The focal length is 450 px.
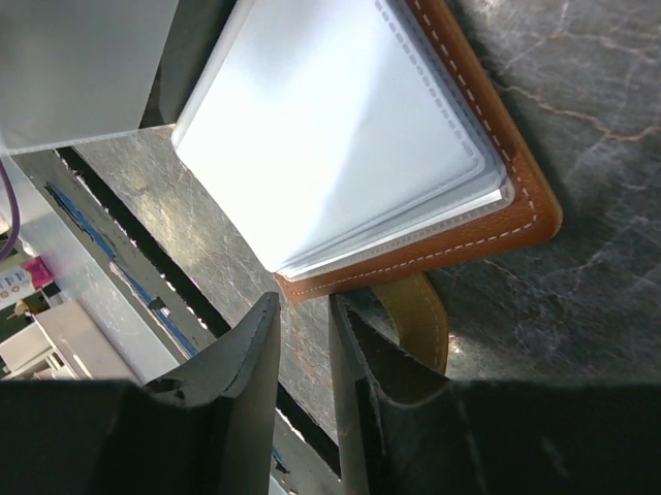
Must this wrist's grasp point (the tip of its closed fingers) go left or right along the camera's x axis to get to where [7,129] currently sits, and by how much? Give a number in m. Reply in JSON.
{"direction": "left", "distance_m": 0.057}

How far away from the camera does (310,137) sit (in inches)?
4.13

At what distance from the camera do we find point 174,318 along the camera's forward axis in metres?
0.320

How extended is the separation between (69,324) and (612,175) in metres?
0.716

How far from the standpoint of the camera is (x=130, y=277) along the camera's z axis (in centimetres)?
34.0

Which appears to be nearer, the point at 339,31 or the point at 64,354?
the point at 339,31

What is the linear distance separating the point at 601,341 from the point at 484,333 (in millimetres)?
27

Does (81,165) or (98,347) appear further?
(98,347)

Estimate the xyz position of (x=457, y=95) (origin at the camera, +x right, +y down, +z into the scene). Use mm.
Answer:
(22, -27, 81)

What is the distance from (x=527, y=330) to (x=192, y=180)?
0.138 metres

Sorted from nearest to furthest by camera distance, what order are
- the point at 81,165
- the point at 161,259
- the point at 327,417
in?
the point at 327,417 < the point at 161,259 < the point at 81,165

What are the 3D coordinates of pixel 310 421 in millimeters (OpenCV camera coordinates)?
(-11, 94, 240)

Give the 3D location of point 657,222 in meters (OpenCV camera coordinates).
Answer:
(0.052, -0.004, 0.074)

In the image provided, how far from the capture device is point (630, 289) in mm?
82

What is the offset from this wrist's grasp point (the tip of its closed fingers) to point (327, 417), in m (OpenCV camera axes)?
(0.007, 0.063, 0.063)

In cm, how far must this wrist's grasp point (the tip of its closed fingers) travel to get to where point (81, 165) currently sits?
23.7

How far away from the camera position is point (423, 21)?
3.08 inches

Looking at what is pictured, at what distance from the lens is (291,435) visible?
26.5cm

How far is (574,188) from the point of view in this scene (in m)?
0.080

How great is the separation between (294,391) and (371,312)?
0.103 meters

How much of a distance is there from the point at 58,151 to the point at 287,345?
239mm

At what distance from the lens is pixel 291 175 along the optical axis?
0.116m

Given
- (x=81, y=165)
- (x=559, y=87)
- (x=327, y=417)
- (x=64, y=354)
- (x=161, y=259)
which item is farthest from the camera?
(x=64, y=354)

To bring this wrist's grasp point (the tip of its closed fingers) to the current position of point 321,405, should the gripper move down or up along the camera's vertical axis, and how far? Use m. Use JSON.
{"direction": "down", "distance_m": 0.057}

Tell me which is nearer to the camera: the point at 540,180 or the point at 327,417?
the point at 540,180

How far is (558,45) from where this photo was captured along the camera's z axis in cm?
7.0
